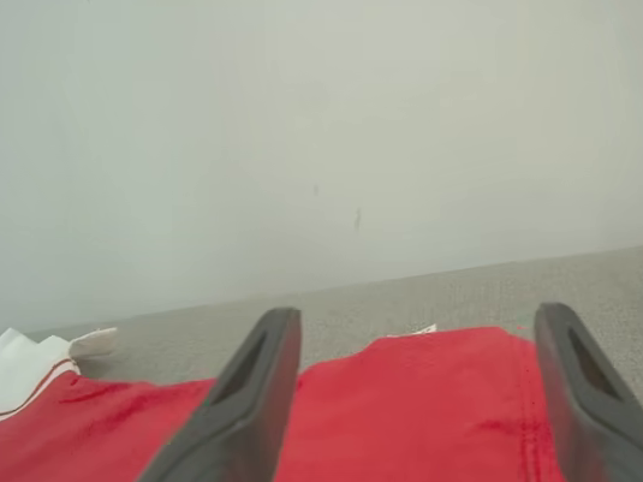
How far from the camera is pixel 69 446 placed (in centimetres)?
31.8

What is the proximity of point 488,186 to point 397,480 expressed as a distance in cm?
37.8

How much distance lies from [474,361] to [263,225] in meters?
0.386

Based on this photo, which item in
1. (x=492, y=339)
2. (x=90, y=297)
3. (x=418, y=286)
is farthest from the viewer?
(x=90, y=297)

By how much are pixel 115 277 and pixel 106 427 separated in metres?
0.381

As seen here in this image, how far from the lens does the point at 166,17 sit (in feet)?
1.881

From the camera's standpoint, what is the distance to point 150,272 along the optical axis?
67.3 centimetres

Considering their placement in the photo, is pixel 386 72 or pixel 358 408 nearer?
pixel 358 408

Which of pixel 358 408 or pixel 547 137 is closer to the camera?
pixel 358 408

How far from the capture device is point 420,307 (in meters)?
0.379

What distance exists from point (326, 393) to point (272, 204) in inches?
13.46

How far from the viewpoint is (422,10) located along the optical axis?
51.6 centimetres

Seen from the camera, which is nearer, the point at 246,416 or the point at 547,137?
the point at 246,416

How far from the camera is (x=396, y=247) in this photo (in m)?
0.597

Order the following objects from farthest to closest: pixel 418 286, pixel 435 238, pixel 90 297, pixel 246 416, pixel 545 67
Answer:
pixel 90 297
pixel 435 238
pixel 545 67
pixel 418 286
pixel 246 416

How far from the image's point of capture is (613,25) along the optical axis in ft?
1.575

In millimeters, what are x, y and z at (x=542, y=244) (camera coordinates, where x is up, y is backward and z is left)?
(-1, -558, -216)

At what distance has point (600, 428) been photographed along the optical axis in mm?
74

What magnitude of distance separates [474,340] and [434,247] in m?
0.312

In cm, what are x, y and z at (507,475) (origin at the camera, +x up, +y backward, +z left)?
(-9.0, -21.2, -7.0)

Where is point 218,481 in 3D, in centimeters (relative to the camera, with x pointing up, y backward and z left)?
(-3.0, -7.6, 1.3)

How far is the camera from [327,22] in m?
0.540

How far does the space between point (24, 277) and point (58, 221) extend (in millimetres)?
85
